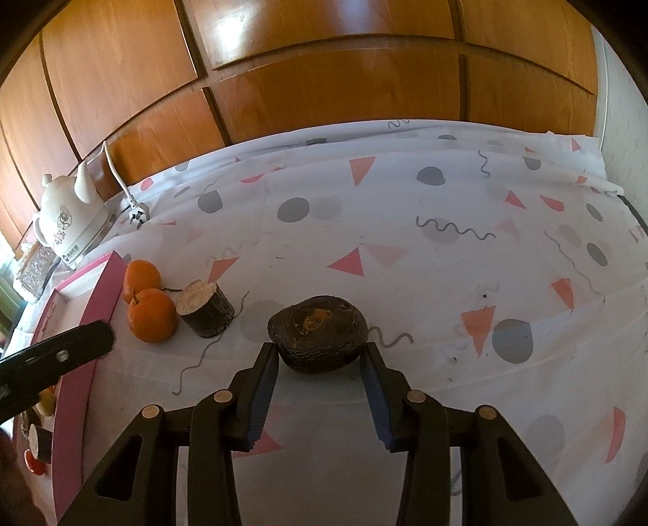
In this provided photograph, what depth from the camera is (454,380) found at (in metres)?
0.10

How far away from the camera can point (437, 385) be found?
4.17 inches

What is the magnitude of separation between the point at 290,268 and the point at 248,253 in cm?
4.4

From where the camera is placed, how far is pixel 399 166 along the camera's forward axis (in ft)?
0.70

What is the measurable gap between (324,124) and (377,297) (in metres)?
0.30

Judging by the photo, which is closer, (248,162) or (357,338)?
(357,338)

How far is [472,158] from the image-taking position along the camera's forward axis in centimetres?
19.6

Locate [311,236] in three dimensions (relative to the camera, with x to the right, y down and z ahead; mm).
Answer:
(-5, -37, 197)

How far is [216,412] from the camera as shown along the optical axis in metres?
0.07

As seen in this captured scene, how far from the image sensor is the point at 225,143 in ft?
1.14

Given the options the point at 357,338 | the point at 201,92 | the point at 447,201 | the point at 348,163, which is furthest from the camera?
the point at 201,92

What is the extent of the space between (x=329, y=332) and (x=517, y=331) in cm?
11.3

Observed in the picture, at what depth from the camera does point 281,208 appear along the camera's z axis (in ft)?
0.75

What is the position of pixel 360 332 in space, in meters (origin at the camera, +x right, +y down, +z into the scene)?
(0.020, 0.023, 0.113)

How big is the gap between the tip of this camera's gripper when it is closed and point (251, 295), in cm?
6.8

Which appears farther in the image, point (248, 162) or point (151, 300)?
point (248, 162)

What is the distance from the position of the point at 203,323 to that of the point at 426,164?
0.24 metres

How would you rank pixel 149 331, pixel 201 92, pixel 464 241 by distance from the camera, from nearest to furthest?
pixel 149 331
pixel 464 241
pixel 201 92

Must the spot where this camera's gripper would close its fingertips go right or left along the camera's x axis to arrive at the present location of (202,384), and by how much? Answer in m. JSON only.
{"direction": "left", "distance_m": 0.069}

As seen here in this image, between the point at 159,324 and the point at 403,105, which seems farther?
the point at 403,105

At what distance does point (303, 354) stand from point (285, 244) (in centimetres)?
11.0

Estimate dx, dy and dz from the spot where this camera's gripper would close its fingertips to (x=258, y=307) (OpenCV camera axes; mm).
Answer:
(-40, -20, 32)

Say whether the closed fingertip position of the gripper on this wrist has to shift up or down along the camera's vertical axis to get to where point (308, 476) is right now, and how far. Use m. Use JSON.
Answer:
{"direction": "down", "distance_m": 0.052}

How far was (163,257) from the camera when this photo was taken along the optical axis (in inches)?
8.54

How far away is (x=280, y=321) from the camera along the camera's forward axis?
0.12 m

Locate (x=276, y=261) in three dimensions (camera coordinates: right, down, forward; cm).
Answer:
(-3.2, -1.6, 18.7)
